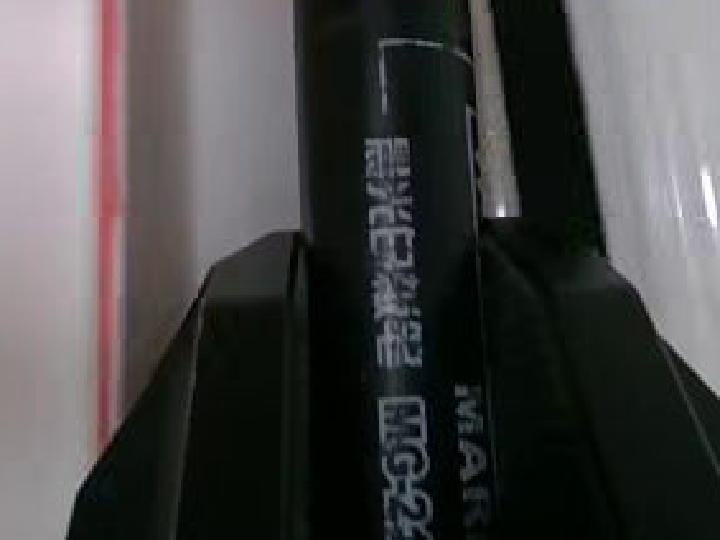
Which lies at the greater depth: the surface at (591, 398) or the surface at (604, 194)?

The surface at (604, 194).

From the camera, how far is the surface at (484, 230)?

About 9.3 centimetres.

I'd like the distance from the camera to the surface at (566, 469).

About 7.1 centimetres.

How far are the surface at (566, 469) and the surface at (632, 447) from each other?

About 0.6 centimetres.

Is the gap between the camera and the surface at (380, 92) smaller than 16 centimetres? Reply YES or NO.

YES.

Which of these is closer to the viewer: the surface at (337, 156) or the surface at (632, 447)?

The surface at (632, 447).

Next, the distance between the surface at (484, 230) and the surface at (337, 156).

About 1.5 centimetres.

